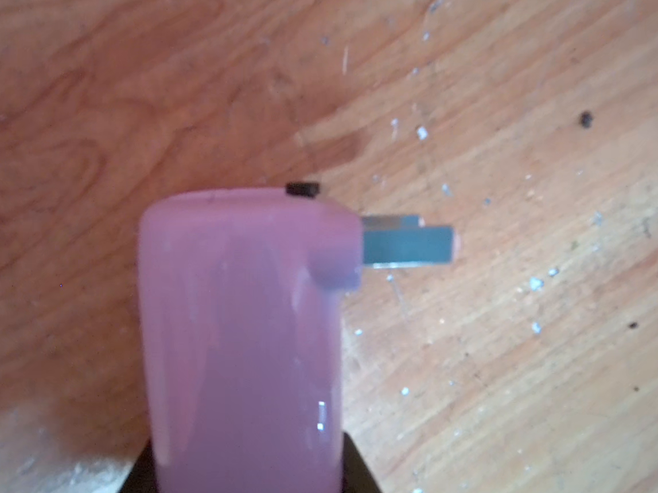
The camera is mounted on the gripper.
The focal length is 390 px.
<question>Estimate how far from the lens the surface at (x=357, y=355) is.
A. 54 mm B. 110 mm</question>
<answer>B. 110 mm</answer>
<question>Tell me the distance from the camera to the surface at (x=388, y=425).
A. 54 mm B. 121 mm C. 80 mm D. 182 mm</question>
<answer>B. 121 mm</answer>
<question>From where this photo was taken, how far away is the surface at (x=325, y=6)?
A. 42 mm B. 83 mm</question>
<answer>B. 83 mm</answer>
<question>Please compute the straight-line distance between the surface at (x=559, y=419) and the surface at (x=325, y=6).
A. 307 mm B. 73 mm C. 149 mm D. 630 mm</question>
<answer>C. 149 mm</answer>
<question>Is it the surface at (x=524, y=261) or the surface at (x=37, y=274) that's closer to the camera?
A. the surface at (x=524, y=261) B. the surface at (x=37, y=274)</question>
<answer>B. the surface at (x=37, y=274)</answer>
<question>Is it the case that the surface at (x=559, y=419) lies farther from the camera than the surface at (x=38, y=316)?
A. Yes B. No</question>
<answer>A. Yes</answer>
